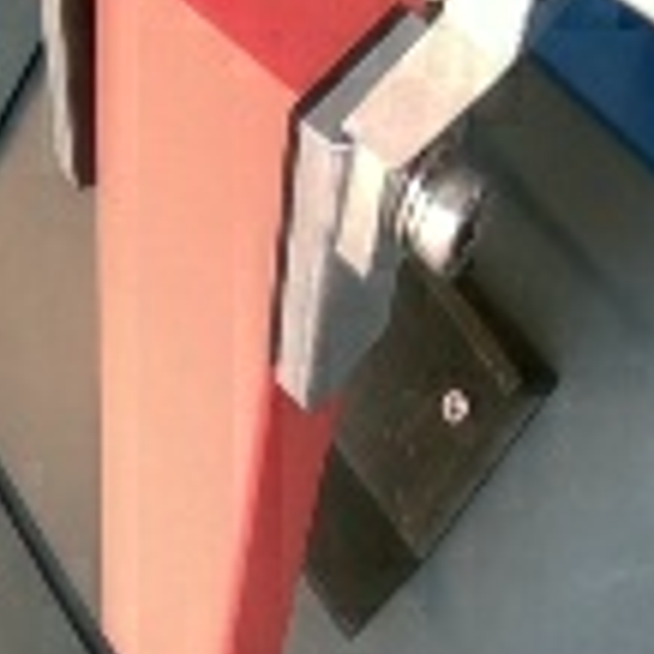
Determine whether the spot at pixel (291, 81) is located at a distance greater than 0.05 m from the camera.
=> yes
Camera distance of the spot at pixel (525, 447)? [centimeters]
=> It's 38.3 cm away.
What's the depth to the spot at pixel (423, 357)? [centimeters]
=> The camera is 39.2 cm from the spot at pixel (423, 357).
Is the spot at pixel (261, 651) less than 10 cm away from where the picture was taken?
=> no
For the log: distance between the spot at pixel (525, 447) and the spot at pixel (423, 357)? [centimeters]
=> Looks like 4.7 cm.
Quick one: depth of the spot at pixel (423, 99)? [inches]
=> Roughly 4.4 in.
